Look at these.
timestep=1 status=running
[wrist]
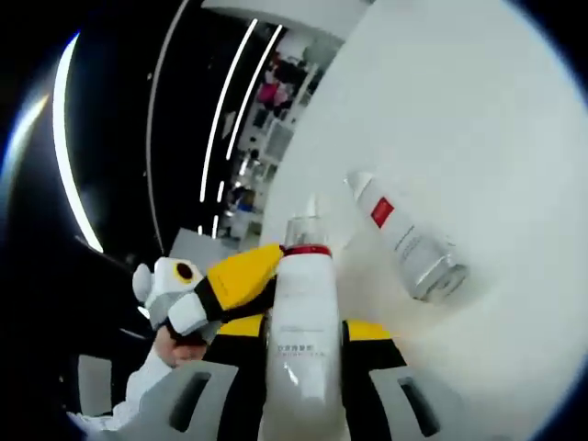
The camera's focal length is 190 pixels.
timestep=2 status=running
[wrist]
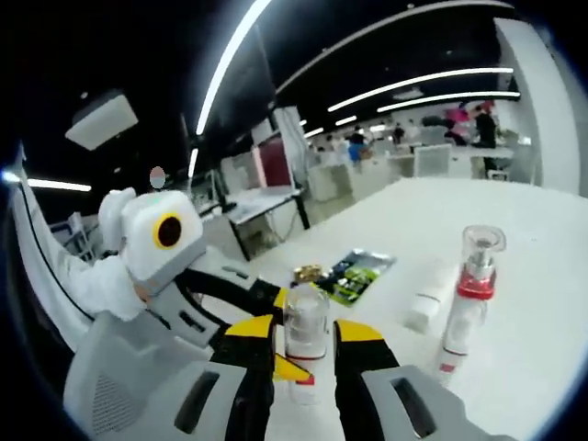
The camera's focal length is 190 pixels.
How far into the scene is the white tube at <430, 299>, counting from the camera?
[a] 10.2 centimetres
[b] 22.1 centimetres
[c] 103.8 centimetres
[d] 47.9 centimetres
b

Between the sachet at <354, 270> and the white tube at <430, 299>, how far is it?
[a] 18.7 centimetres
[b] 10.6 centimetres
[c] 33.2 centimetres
a

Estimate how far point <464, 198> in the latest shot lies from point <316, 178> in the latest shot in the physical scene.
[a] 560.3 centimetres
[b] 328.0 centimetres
b

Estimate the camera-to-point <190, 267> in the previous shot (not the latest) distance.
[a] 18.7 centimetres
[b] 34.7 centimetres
a

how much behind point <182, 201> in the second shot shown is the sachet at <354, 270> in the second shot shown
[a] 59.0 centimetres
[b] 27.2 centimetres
b

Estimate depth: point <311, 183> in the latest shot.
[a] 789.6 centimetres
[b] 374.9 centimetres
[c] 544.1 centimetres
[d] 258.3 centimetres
b

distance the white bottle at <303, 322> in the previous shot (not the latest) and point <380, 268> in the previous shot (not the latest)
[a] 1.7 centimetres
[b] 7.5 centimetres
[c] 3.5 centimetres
b

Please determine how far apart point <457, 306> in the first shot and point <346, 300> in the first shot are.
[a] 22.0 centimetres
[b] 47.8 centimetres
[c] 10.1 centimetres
c

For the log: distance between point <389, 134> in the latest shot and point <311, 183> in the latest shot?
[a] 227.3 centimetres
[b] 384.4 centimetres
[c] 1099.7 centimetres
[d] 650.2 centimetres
a

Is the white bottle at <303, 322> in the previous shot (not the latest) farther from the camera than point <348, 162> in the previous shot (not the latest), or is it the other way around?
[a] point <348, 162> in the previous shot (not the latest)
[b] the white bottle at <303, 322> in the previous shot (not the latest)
a

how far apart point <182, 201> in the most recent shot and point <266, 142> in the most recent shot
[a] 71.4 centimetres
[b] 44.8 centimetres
a

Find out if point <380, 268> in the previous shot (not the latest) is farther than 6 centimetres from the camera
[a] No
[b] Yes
b

